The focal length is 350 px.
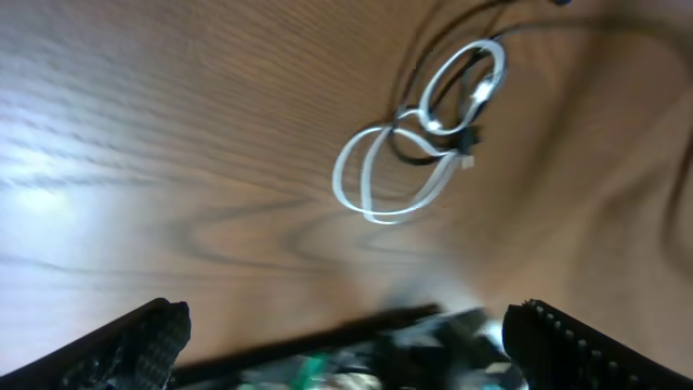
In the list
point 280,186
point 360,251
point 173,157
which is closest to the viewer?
point 173,157

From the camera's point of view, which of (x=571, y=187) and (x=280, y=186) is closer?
(x=280, y=186)

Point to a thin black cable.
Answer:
(412, 159)

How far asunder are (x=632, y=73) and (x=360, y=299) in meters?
0.510

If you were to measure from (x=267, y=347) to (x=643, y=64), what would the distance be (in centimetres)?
64.8

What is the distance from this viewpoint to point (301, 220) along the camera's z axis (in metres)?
0.291

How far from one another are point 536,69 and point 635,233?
63.5cm

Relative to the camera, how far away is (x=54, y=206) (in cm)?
17.4

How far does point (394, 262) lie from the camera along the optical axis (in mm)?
451

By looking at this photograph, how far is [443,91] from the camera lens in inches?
11.42

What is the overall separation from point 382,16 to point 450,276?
20.06 inches

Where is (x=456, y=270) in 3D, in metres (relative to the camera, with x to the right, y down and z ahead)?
(0.189, 0.132, 0.618)

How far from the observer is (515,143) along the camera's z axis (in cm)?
43.1

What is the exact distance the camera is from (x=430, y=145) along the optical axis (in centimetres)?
32.8

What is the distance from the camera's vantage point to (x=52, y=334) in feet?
0.730

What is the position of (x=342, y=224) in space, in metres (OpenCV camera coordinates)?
(-0.006, 0.027, 0.329)

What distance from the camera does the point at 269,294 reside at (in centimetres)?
33.4

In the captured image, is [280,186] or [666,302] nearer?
[280,186]
